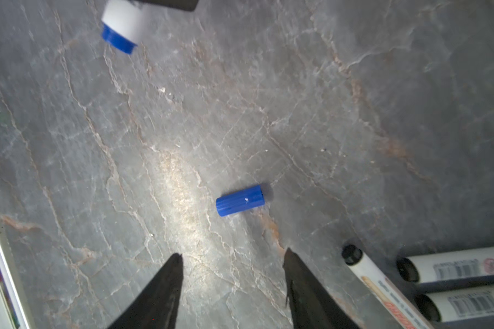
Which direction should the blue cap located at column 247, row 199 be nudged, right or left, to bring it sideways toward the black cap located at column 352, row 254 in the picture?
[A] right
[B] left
A
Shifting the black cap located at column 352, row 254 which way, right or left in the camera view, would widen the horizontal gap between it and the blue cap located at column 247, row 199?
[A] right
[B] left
A
